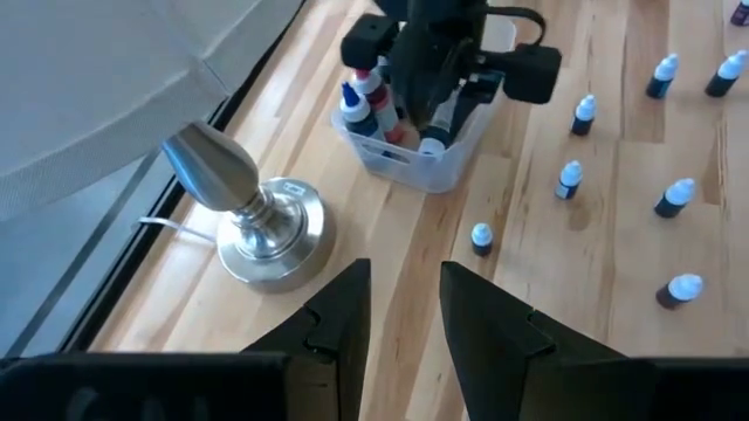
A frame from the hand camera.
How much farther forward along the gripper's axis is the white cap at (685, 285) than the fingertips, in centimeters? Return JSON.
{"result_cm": 15.6}
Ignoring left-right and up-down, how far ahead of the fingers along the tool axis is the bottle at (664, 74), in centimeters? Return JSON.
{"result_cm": 32.5}
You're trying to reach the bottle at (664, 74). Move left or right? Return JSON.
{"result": "right"}
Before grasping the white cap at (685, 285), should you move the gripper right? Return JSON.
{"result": true}
